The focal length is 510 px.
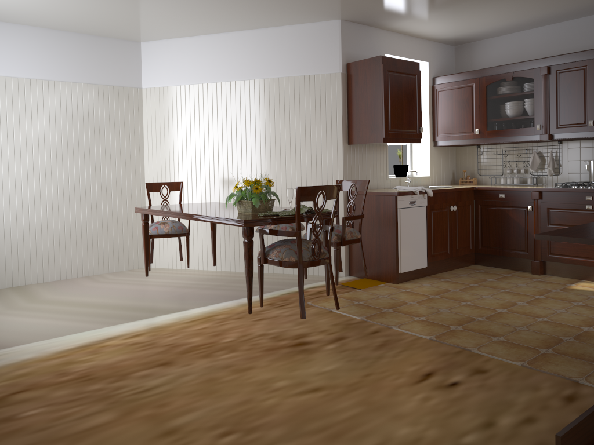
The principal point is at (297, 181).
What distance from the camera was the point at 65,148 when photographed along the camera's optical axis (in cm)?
505

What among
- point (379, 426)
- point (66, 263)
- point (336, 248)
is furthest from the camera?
point (66, 263)

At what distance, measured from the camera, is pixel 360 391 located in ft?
7.84

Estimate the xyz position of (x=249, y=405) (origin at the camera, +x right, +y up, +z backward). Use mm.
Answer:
(-209, -993, -2267)

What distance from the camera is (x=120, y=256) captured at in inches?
213

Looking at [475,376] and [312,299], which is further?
[312,299]

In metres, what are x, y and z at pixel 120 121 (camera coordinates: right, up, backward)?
(-1.86, 0.63, -5.41)

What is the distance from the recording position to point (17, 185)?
479 cm

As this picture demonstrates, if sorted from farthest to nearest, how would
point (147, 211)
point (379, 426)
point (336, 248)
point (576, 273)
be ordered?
point (576, 273) > point (147, 211) > point (336, 248) > point (379, 426)

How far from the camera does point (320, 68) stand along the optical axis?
4.93 metres

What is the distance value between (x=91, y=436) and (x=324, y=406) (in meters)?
0.96

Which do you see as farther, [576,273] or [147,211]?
[576,273]

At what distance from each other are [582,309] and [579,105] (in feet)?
6.28

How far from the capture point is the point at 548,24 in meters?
5.17

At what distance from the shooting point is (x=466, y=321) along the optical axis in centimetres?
339

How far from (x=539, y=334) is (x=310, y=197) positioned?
1648 millimetres

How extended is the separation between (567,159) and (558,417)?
3.62m

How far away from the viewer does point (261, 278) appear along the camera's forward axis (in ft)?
10.2

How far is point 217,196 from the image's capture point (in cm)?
531

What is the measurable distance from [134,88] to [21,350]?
10.4 feet

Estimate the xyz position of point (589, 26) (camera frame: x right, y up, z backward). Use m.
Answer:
(2.80, 1.49, -4.92)

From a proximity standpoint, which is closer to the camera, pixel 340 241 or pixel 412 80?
pixel 340 241

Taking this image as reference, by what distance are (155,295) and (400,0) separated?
10.6ft
